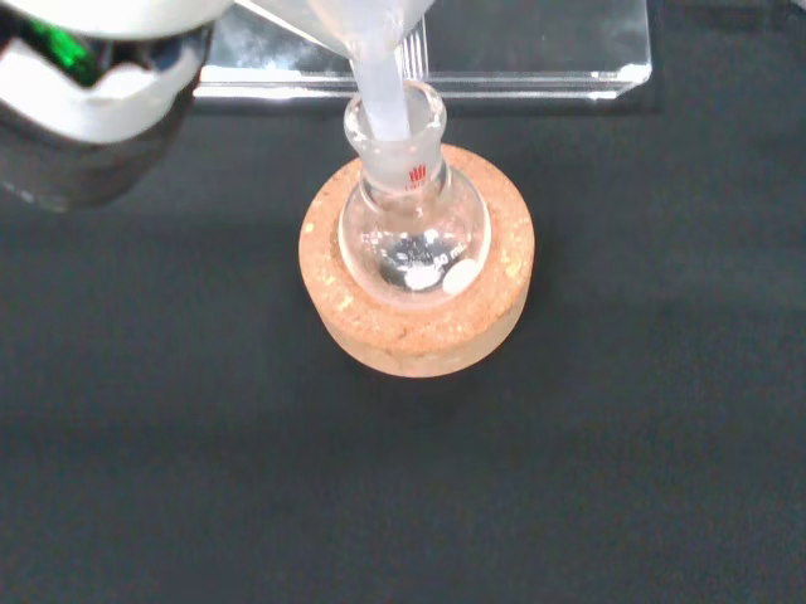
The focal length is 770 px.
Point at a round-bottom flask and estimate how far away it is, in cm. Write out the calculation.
Position in the image: (416, 235)
Endpoints: (339, 225), (462, 174)
Apparent span = √((462 − 339)² + (225 − 174)²) = 133 px
Real span ≈ 4.3 cm
Depth = focal length × real span ÷ apparent span = 770 × 4.3 ÷ 133 = 24.9 cm
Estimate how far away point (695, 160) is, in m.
0.293
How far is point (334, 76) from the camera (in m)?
0.316
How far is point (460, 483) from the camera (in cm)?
25.1
